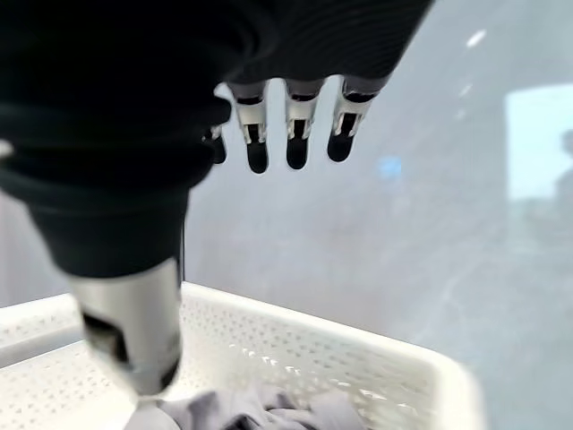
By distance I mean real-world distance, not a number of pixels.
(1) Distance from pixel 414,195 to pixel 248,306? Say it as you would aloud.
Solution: Two hundred ninety-one millimetres
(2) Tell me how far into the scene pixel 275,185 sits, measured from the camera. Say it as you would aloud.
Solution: Five hundred thirty-two millimetres
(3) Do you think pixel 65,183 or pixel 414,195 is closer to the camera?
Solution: Pixel 65,183
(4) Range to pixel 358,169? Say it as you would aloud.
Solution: Four hundred sixty-one millimetres
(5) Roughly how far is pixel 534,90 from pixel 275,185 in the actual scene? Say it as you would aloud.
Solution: Three hundred eighty-seven millimetres
